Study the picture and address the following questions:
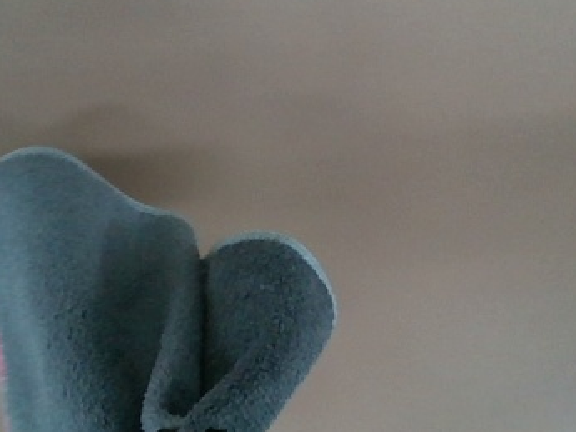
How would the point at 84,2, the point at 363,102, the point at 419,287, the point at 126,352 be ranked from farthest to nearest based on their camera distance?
the point at 419,287 > the point at 363,102 > the point at 84,2 > the point at 126,352

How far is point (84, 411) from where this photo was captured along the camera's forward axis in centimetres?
16.7

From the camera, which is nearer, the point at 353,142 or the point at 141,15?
the point at 141,15

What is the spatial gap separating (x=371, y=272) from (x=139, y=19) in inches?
10.08

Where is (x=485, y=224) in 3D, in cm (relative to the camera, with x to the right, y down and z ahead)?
(15.2, 0.7, 51.7)

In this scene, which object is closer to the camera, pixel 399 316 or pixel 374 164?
pixel 374 164

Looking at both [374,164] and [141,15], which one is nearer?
[141,15]

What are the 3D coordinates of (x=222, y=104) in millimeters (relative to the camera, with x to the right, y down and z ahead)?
(-42, -71, 412)

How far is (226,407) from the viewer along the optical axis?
15.7cm

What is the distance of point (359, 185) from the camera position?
46.9 cm

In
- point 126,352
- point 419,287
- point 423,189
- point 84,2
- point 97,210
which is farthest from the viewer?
point 419,287

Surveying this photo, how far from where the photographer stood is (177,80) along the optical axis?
1.300 feet

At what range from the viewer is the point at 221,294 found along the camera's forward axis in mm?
184

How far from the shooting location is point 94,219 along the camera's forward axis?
0.681ft

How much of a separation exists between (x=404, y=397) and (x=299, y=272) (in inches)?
17.11

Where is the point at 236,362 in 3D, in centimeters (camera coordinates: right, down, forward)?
(-1.4, 3.9, 17.0)

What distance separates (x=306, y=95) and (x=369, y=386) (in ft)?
0.879

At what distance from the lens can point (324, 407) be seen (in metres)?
0.557

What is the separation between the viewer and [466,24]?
437 mm

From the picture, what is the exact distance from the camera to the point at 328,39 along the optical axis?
16.29 inches

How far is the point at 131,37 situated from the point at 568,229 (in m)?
0.379

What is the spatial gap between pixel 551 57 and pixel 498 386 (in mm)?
301

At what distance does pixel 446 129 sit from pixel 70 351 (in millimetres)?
354
